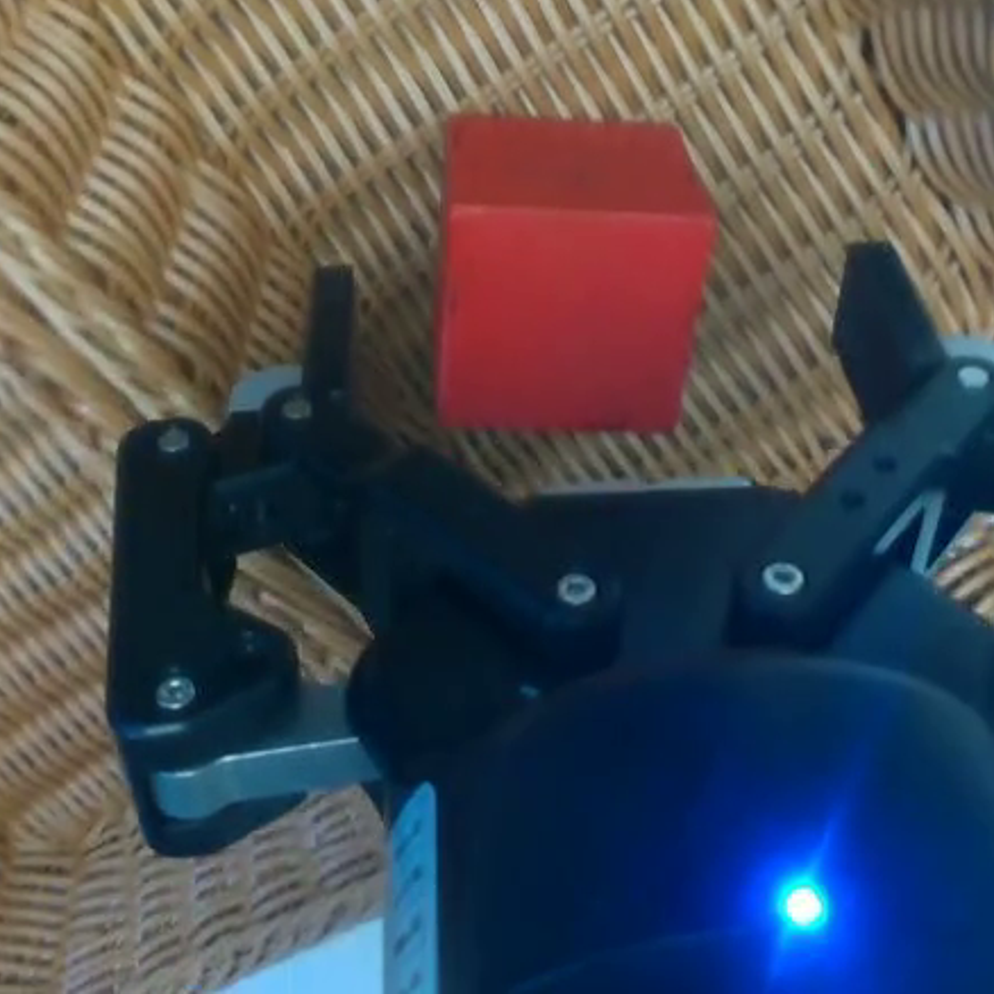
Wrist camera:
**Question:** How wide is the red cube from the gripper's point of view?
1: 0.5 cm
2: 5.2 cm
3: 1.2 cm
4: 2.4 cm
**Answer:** 2

